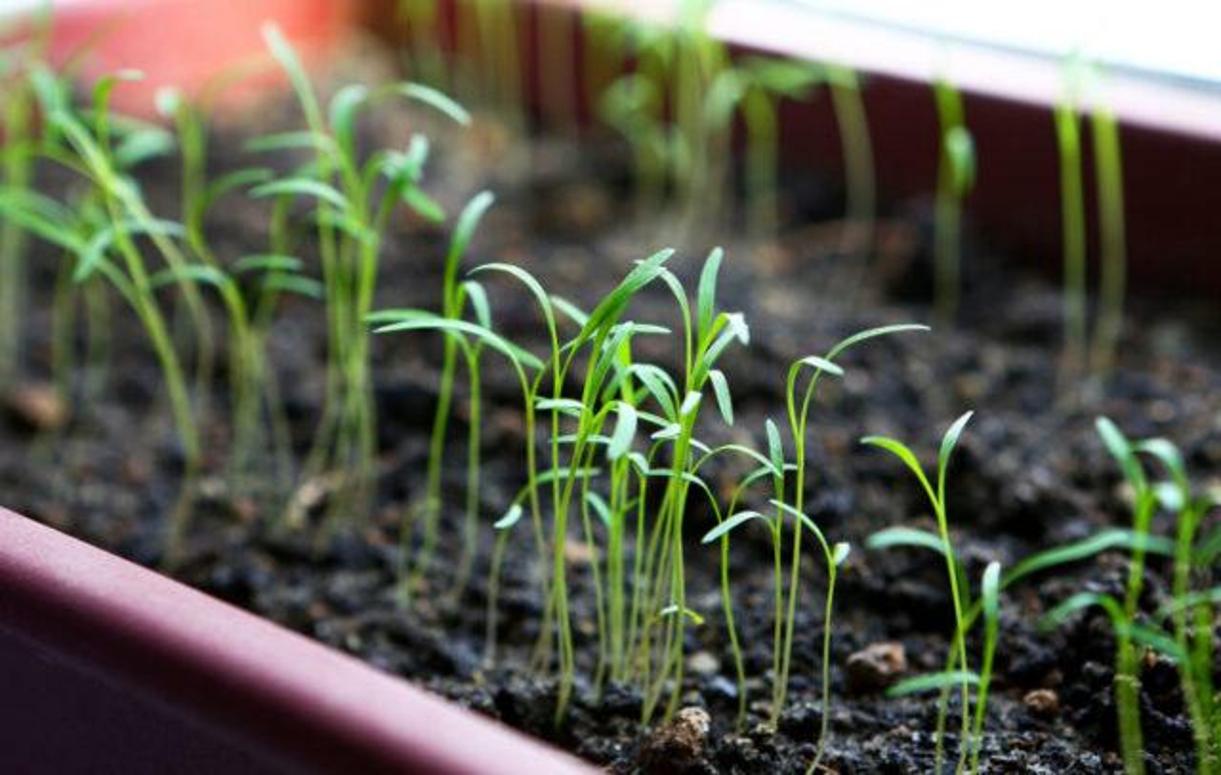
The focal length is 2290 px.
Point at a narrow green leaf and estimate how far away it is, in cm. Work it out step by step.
Position in the image: (1086, 552)
Opposite edges: (1004, 575), (1172, 541)
Size in the image = sqrt((1172 - 1004)^2 + (575 - 541)^2) = 171 px
Actual size: about 2.1 cm
Depth = focal length * actual size / size in the image = 2290 * 2.1 / 171 = 28.1 cm
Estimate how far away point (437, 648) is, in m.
0.344
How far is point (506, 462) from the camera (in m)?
0.395
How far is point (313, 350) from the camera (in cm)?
43.7
